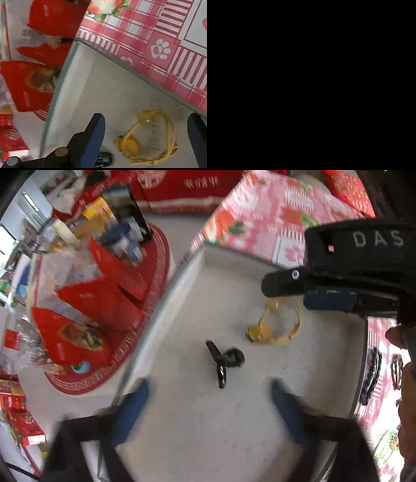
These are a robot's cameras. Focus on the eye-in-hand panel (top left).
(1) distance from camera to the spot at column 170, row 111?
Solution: 0.128 meters
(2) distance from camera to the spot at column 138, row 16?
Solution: 0.164 meters
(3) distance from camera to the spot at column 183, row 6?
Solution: 0.131 meters
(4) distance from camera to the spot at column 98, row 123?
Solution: 0.108 meters
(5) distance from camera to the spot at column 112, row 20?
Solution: 0.180 meters
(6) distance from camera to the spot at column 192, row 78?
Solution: 0.125 meters
